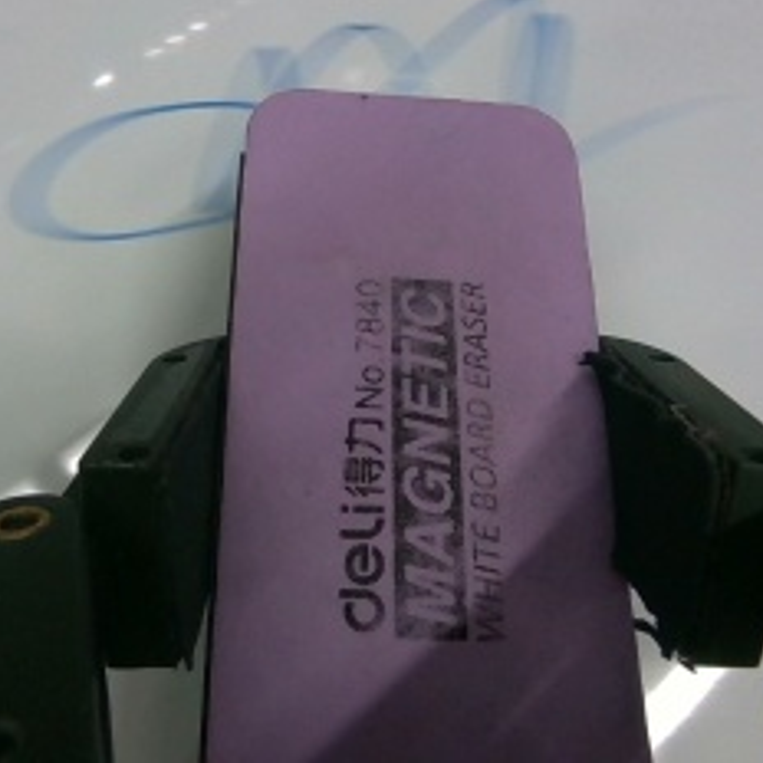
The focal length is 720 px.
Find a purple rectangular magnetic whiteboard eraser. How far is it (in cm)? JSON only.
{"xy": [422, 616], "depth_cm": 7.6}
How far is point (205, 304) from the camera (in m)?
0.13
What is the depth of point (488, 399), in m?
0.09
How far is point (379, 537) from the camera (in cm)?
7.8
